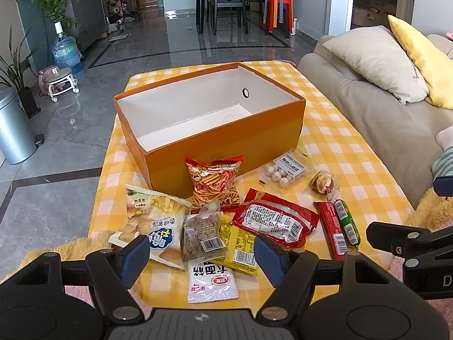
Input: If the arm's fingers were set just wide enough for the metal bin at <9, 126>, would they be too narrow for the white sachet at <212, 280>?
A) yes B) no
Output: B
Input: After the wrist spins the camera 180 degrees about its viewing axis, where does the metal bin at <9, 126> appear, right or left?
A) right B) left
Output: A
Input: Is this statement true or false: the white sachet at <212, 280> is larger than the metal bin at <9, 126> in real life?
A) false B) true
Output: A
